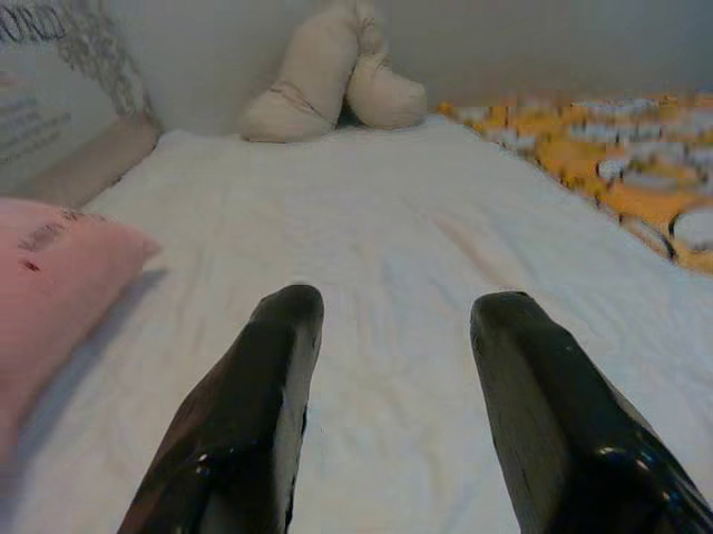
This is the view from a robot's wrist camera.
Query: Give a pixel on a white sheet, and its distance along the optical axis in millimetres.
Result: (x=369, y=234), 614 millimeters
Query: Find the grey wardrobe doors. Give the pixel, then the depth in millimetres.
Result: I can't spot any grey wardrobe doors.
